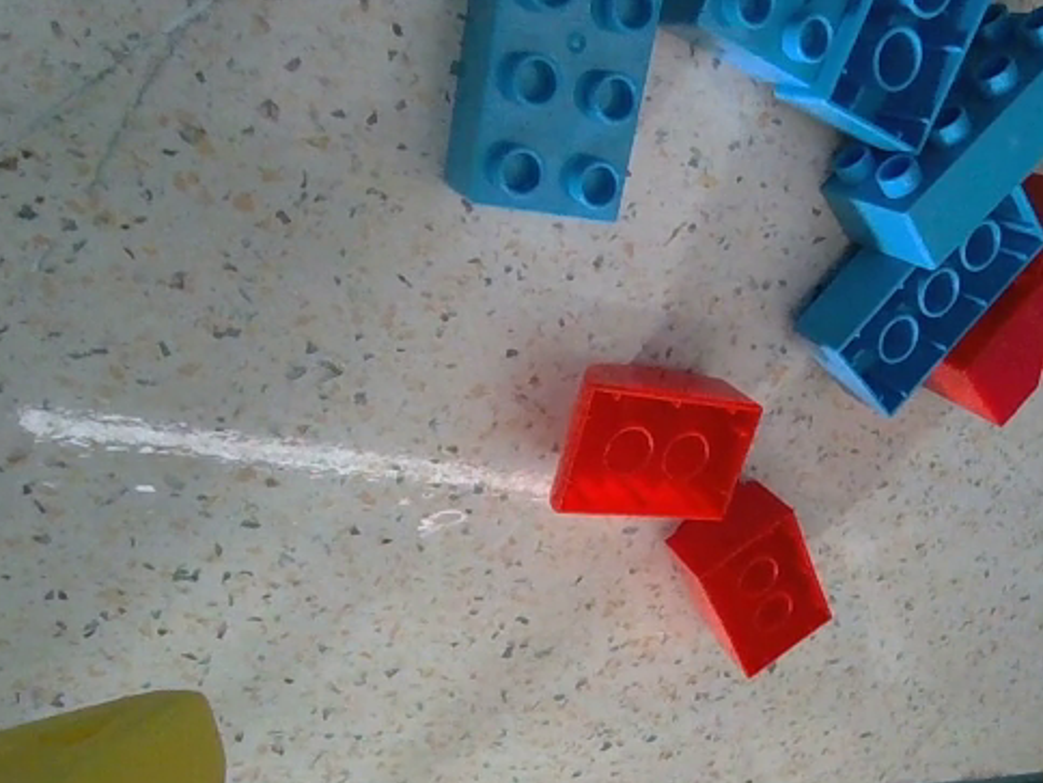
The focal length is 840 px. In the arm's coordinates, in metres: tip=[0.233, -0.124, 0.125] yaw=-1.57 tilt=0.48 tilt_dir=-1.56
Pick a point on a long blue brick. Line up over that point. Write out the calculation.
Long blue brick: at (1039, 67)
Spot straight below the gripper: (393, 379)
Error right in the picture ≈ 0.146 m
Error up in the picture ≈ 0.061 m
Picture right, in the arm's axes = (cos(yaw), sin(yaw)) = (cos(-1.57), sin(-1.57)) = (0.001, -1.000)
Picture up, in the arm's axes = (-sin(yaw), cos(yaw)) = (1.000, 0.001)
Move = error right * picture right + error up * picture up = 0.146 * (0.001, -1.000) + 0.061 * (1.000, 0.001) = (0.061, -0.146) m
Target = tip + move = (0.233, -0.124) + (0.061, -0.146) = (0.294, -0.270) m
Length of the move = sqrt(0.061^2 + (-0.146)^2) = 0.158 m
Lined up to begin with (within 0.02 m)? 0.158 >= 0.02, so no
